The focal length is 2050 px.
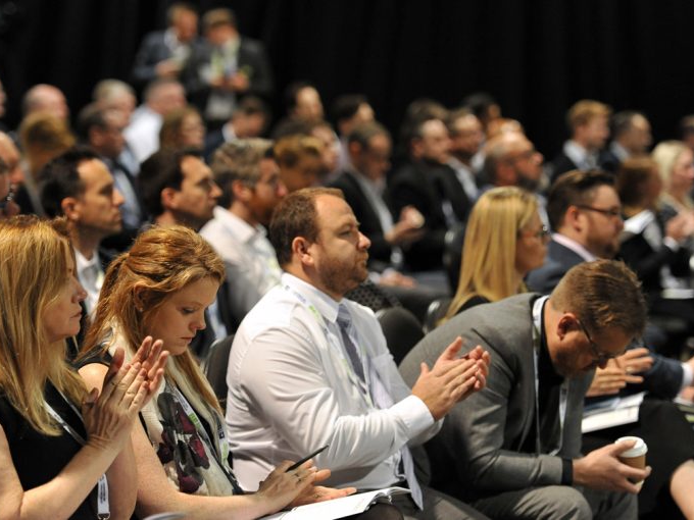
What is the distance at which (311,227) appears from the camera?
5445mm

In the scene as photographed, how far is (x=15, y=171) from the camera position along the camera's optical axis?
8605 mm

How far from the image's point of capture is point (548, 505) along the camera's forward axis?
5567 mm

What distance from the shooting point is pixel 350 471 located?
5.16 meters

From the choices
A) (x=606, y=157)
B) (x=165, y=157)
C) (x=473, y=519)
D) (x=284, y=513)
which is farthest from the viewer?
(x=606, y=157)

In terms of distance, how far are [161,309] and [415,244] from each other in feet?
27.0

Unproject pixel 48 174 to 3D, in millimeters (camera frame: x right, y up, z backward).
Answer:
(-1092, 312, -7494)

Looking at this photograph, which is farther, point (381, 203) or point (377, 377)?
point (381, 203)

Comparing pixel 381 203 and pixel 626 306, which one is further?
pixel 381 203

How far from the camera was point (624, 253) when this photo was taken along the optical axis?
10051 mm

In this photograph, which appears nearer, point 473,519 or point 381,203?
point 473,519

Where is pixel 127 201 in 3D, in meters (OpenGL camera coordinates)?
(-1.20, 0.32, -11.21)

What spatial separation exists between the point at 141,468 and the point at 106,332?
1.21 ft

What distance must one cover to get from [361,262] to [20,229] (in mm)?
1533

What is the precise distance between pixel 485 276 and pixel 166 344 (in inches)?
106

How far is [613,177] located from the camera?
855 cm

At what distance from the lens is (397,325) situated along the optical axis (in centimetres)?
652

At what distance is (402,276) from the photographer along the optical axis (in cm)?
1076

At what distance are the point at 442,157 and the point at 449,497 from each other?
351 inches

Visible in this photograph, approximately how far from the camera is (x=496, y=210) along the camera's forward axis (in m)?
7.18

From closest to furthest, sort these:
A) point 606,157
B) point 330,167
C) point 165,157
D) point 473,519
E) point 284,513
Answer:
1. point 284,513
2. point 473,519
3. point 165,157
4. point 330,167
5. point 606,157

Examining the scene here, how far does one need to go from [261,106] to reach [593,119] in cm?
277

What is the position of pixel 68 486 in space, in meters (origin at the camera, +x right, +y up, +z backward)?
(-0.52, -0.43, -3.84)
